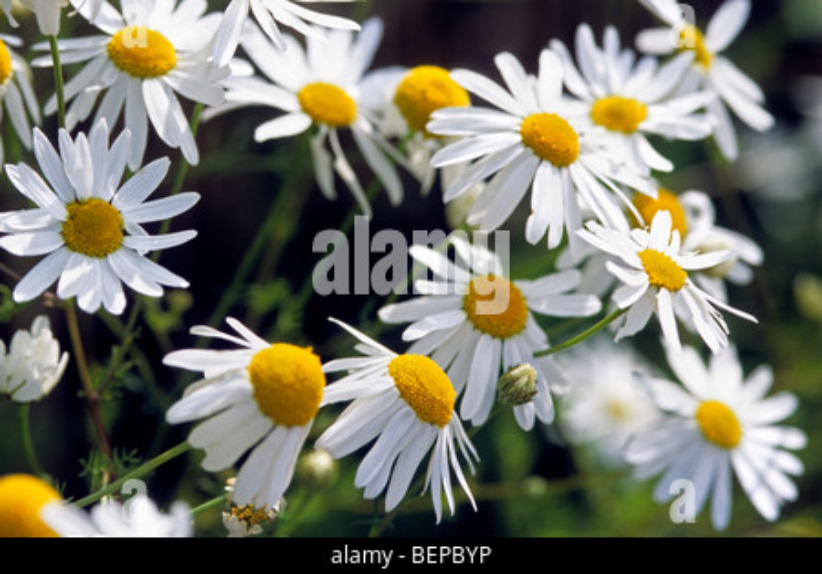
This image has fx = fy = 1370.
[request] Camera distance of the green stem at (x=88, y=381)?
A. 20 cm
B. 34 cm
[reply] A. 20 cm
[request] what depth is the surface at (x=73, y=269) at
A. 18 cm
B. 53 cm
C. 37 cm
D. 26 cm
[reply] A. 18 cm
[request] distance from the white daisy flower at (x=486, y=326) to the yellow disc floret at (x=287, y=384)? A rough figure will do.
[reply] 4 cm.
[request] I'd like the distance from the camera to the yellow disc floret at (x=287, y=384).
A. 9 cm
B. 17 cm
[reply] B. 17 cm
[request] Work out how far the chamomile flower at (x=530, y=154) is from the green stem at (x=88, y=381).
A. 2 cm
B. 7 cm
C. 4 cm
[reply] B. 7 cm
